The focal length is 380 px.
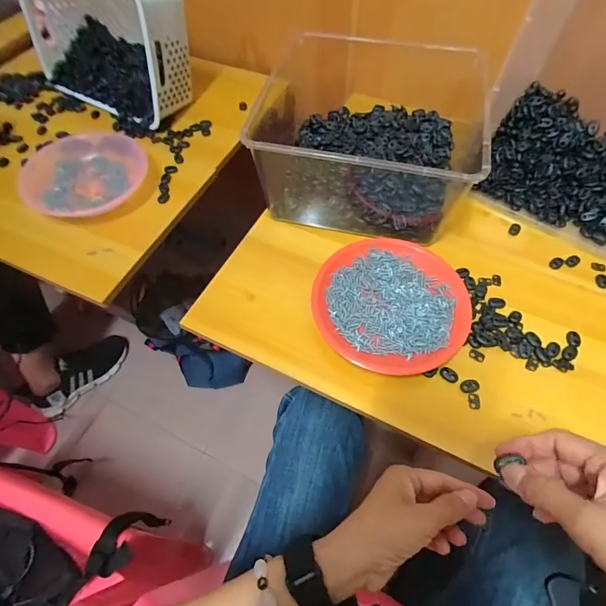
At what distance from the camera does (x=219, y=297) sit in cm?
50.7

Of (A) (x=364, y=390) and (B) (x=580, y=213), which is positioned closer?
(A) (x=364, y=390)

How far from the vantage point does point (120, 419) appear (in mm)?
922

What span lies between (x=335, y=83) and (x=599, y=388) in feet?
2.23

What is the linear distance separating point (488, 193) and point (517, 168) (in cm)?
5.3

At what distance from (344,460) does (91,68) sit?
817mm

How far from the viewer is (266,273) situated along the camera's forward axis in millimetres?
539

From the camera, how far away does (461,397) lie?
447mm

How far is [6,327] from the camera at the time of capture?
2.322 feet

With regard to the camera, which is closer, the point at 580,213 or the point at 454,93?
the point at 580,213

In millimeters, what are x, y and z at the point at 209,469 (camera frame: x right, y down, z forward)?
(-221, 395, 896)

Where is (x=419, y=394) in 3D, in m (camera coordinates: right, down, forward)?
(0.137, 0.108, 0.449)

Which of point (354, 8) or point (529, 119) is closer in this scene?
point (529, 119)

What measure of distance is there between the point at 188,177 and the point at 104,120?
24.1cm

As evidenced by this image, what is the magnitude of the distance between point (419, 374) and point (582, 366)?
19.7 cm

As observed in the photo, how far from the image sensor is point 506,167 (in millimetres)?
592

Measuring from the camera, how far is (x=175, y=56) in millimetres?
657

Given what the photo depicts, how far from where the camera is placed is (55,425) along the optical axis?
0.90m

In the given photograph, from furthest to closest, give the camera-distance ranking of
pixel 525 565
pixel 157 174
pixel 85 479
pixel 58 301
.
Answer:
pixel 58 301
pixel 85 479
pixel 157 174
pixel 525 565

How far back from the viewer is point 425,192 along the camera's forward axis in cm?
55.9

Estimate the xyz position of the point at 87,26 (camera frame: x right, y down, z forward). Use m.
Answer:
(-0.418, -0.535, 0.751)

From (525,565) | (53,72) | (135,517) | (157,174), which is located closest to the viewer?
(525,565)

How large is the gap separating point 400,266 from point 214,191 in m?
0.59
